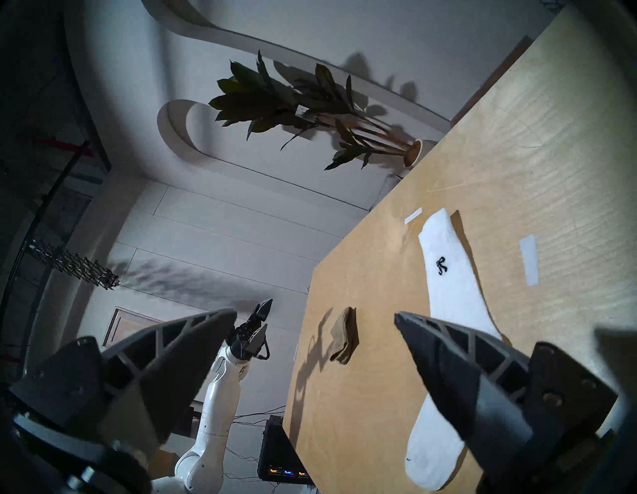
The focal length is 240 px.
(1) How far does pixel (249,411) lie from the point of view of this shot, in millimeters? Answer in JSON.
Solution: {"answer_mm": 2045}
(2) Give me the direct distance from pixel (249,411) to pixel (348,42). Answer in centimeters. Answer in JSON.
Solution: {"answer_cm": 295.6}
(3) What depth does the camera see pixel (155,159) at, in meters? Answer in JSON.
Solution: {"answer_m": 2.308}
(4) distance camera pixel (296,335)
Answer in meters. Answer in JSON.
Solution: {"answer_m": 2.428}
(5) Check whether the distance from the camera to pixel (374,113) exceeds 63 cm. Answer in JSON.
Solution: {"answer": true}
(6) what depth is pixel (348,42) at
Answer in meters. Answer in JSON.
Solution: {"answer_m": 1.326}
